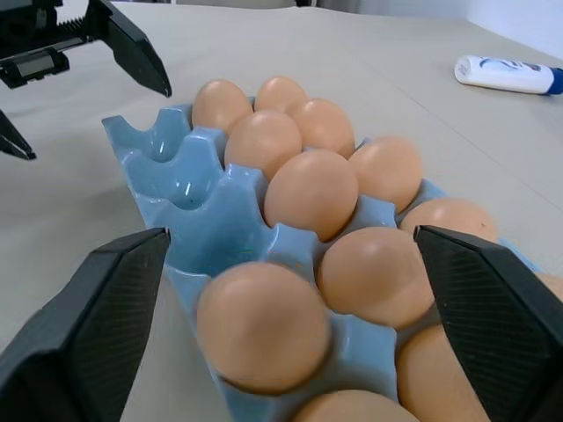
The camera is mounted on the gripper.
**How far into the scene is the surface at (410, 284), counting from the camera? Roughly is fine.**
Approximately 13 centimetres

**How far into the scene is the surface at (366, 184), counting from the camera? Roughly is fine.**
Approximately 19 centimetres

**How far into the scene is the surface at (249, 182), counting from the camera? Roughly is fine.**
Approximately 17 centimetres

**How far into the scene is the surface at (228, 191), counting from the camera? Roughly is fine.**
Approximately 17 centimetres

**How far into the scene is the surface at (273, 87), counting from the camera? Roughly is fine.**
Approximately 25 centimetres

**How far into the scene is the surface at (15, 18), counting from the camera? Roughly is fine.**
Approximately 18 centimetres

